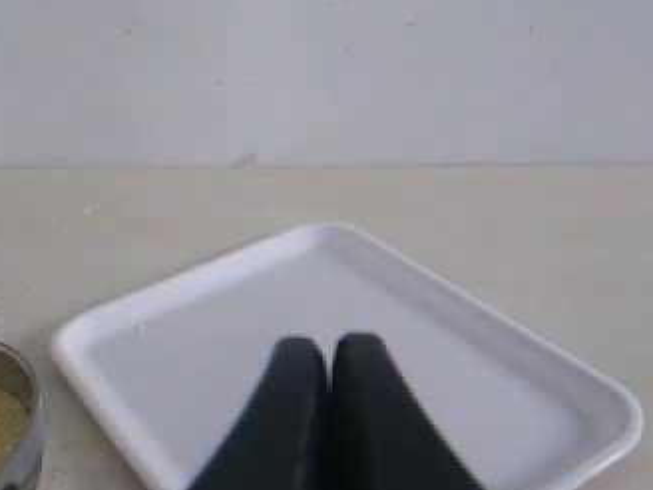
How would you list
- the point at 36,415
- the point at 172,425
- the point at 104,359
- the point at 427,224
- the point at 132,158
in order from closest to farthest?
the point at 36,415 < the point at 172,425 < the point at 104,359 < the point at 427,224 < the point at 132,158

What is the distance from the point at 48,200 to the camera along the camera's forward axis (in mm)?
715

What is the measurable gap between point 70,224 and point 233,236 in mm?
121

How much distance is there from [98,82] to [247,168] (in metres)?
0.13

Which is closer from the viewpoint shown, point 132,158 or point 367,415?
point 367,415

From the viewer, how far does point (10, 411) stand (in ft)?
1.39

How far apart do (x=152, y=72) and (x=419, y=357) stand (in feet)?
1.07

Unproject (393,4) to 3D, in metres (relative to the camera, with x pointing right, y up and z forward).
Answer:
(0.045, 0.161, 0.647)

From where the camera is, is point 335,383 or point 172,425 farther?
point 172,425

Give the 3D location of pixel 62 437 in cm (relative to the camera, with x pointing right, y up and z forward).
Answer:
(-12.5, -9.0, 47.9)

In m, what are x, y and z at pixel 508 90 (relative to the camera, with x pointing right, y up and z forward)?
(0.125, 0.105, 0.664)

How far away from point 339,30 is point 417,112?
0.08 metres

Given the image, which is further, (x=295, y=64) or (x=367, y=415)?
(x=295, y=64)

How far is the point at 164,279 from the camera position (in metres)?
0.60

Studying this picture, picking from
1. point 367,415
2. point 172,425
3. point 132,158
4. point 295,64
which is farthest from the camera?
point 132,158

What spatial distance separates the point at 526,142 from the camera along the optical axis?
0.68 metres

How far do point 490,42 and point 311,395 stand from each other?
0.58 metres

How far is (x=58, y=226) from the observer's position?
26.67 inches

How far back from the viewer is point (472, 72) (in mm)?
662

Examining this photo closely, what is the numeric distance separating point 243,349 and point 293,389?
0.43 meters

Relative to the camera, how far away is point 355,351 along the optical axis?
0.11 m

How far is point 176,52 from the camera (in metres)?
0.70

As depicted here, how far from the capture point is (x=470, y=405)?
1.535 feet
